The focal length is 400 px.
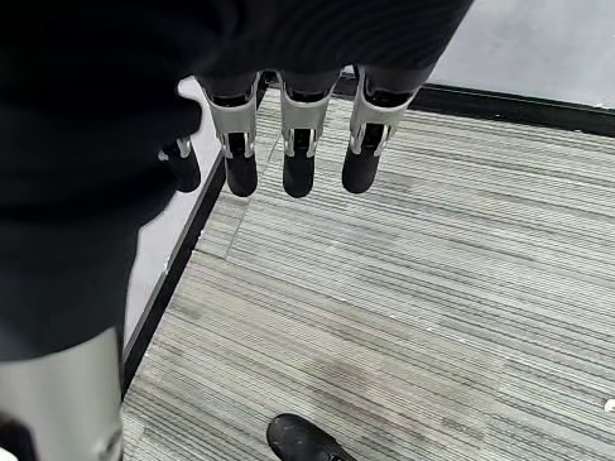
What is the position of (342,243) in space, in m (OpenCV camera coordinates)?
(0.060, 0.023, 0.708)

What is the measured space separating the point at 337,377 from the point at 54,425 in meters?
0.578

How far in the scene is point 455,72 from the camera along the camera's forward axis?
695mm

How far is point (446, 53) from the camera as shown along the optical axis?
26.46 inches

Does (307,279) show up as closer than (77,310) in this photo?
No

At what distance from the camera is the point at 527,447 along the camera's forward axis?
20.78 inches

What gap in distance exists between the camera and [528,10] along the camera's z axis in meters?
0.575

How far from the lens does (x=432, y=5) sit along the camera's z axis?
0.257 feet

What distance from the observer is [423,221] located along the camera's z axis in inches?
27.37

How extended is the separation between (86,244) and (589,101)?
0.753 meters

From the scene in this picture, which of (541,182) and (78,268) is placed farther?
(541,182)

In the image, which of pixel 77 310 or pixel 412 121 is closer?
pixel 77 310

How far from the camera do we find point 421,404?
56.9 cm

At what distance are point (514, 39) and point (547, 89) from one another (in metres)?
0.096

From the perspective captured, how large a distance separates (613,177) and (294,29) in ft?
2.475

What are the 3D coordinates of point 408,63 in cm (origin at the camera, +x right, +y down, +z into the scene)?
(2.2, -3.7, 9.6)

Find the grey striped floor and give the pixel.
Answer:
[475, 315]

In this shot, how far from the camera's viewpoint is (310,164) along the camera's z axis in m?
0.182
